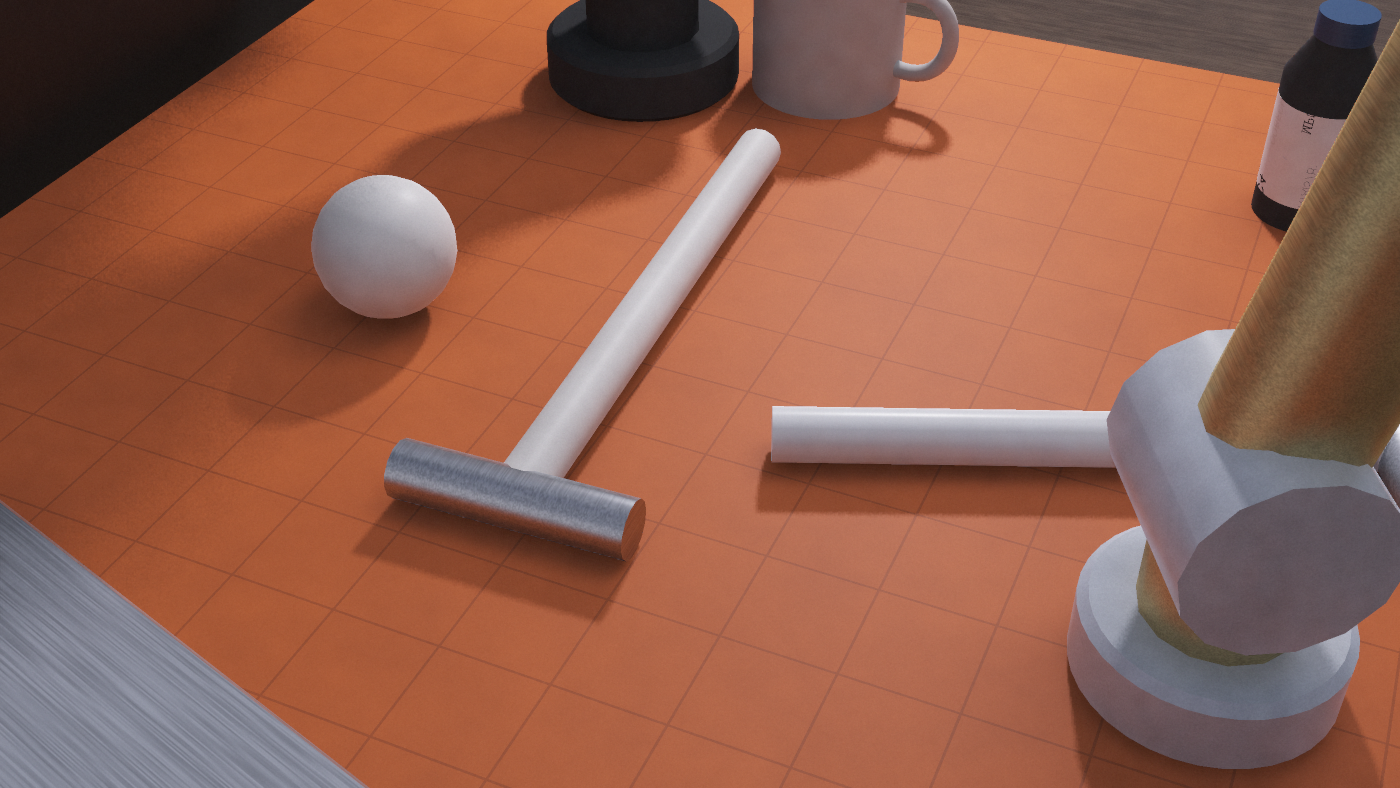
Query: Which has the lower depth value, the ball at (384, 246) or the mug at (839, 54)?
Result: the ball
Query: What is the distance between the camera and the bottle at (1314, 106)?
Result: 835 mm
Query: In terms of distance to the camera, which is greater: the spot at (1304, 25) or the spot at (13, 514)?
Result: the spot at (1304, 25)
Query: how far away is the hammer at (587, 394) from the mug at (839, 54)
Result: 322 mm
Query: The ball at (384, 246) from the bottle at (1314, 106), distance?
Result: 472 mm
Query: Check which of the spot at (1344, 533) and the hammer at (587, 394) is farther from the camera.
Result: the hammer at (587, 394)
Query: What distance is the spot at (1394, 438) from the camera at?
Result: 708 mm
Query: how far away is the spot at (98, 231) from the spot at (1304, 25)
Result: 2220 mm
